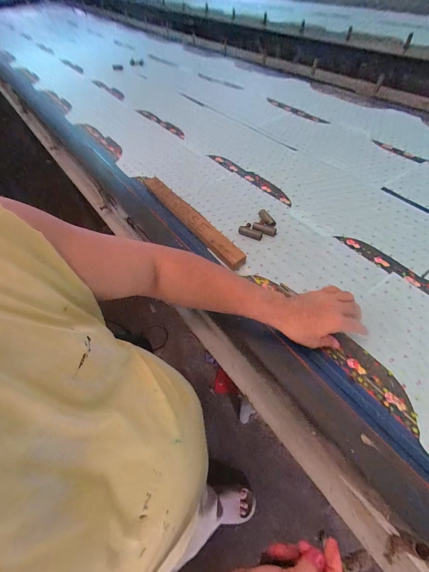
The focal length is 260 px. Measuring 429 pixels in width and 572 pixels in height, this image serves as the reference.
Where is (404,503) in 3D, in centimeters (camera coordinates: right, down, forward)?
(27.3, 31.2, 37.1)

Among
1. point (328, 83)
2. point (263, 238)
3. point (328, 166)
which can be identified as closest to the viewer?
point (263, 238)

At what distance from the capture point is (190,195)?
0.798 meters

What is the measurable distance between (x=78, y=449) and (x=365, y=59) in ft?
7.045

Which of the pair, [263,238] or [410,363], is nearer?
[410,363]

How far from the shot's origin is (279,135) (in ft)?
3.290

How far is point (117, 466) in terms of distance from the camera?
0.267 m

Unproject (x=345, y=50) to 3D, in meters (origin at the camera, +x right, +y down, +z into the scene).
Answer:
(0.756, -1.356, 1.487)

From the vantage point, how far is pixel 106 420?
27.5 cm

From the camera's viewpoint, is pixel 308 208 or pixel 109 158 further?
pixel 109 158

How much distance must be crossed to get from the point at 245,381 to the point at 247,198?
538 millimetres

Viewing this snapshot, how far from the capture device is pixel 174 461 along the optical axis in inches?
12.51

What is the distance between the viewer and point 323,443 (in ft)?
1.390

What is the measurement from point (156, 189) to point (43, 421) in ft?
2.326

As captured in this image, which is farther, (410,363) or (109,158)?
(109,158)

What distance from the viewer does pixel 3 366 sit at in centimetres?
19.8

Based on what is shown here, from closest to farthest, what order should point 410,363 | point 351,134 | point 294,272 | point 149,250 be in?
point 149,250 → point 410,363 → point 294,272 → point 351,134

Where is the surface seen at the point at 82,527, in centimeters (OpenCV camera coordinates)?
(-11.2, 20.5, 21.9)

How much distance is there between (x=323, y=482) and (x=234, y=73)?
1700 millimetres

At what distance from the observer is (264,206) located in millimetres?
742

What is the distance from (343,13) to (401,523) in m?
2.384

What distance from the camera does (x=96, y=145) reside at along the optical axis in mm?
1024

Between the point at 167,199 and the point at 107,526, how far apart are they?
69.8cm
